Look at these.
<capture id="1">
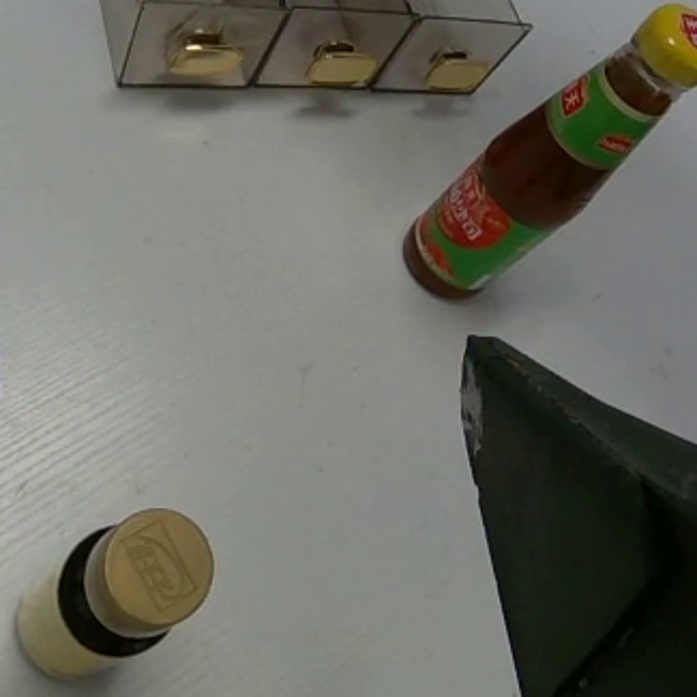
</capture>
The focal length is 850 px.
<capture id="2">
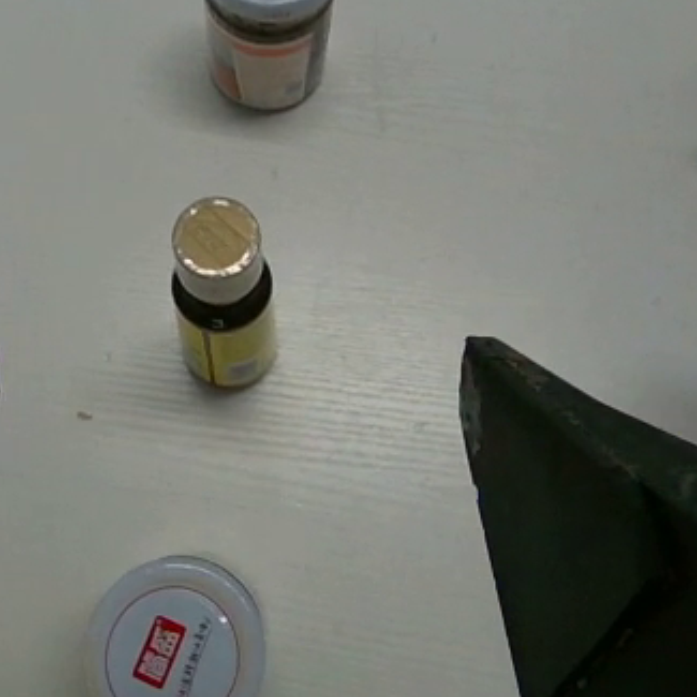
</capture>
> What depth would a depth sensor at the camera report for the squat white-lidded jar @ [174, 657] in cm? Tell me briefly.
I'd say 27.7 cm.
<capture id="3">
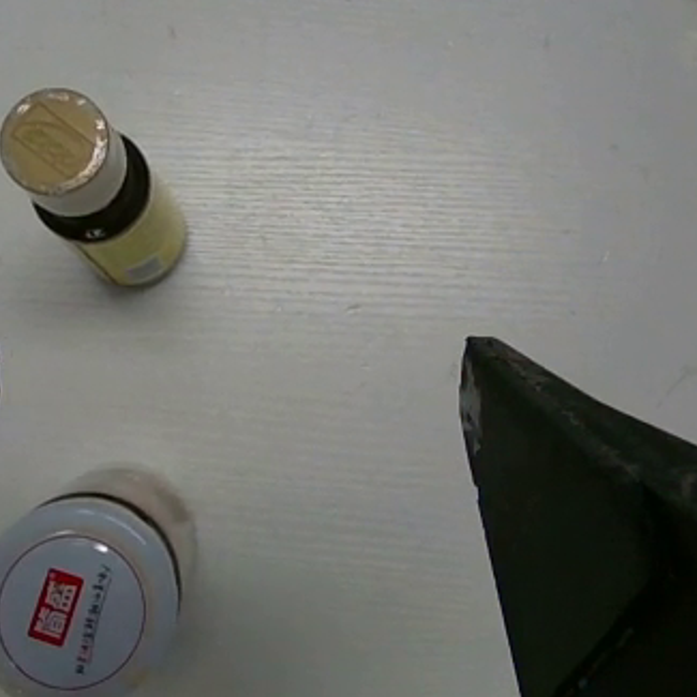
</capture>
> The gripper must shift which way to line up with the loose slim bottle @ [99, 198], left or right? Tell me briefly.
Should be left.
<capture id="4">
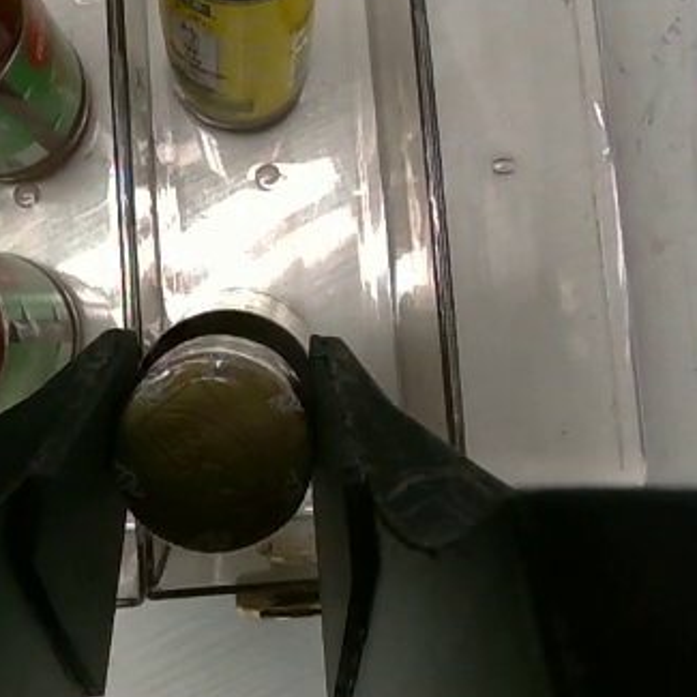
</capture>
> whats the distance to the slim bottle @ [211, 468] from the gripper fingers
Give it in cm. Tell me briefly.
It measures 3.8 cm.
